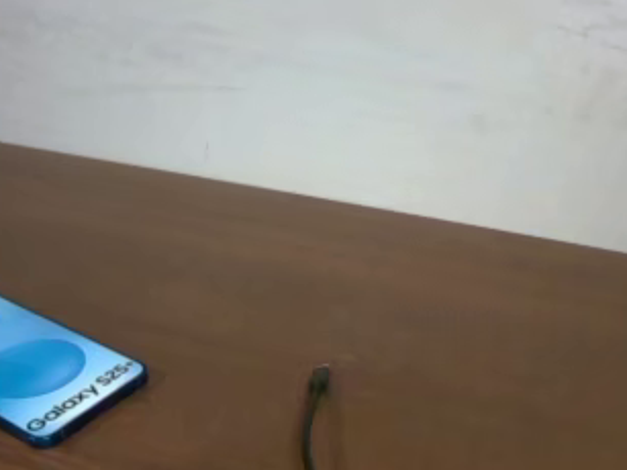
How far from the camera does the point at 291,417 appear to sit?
37.3cm

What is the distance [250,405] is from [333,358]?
0.225 feet

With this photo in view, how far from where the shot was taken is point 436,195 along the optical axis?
24.95 inches

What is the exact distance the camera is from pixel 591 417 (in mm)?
373

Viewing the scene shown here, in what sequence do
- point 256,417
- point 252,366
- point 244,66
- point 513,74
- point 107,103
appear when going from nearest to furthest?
1. point 256,417
2. point 252,366
3. point 513,74
4. point 244,66
5. point 107,103

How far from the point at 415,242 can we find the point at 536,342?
0.17 metres

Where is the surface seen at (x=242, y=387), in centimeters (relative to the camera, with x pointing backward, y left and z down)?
(-39.8, 4.2, 9.1)

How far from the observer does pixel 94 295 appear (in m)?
0.49

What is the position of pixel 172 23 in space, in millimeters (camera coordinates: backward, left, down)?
(-666, 131, -200)

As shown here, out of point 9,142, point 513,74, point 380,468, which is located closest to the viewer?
point 380,468

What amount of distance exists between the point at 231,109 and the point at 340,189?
0.13m

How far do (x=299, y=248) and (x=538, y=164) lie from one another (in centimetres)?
22.7

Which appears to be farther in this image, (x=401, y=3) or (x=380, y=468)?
(x=401, y=3)

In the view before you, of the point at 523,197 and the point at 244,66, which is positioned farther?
the point at 244,66

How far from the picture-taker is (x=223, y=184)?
70.2cm

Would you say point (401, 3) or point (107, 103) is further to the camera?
point (107, 103)

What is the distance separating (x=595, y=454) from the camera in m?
0.34

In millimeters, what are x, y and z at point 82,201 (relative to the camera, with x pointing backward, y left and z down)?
(-650, 212, -30)

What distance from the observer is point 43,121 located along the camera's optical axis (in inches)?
30.12

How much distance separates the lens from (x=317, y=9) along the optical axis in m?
0.61

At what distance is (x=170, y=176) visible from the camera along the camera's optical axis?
0.72 m

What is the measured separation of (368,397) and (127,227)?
0.30m

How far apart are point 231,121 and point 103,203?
14.7 centimetres
